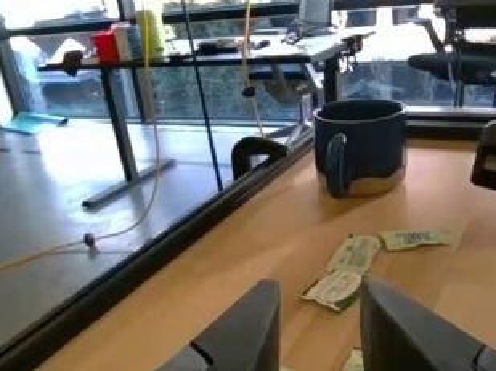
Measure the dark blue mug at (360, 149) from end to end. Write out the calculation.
Physical size ≈ 10.1 cm
Endpoints: (315, 149), (405, 149)
Size in pixels = 405 − 315 = 90 px
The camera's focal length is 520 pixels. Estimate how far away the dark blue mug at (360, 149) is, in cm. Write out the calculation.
Distance = focal length × physical size ÷ size in pixels = 520 × 10.1 ÷ 90 = 58.4 cm
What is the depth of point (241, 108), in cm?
353.0
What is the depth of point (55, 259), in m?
2.50
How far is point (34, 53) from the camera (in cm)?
437.7
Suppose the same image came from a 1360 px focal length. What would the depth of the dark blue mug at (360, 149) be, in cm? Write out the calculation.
Distance = focal length × physical size ÷ size in pixels = 1360 × 10.1 ÷ 90 = 152.6 cm
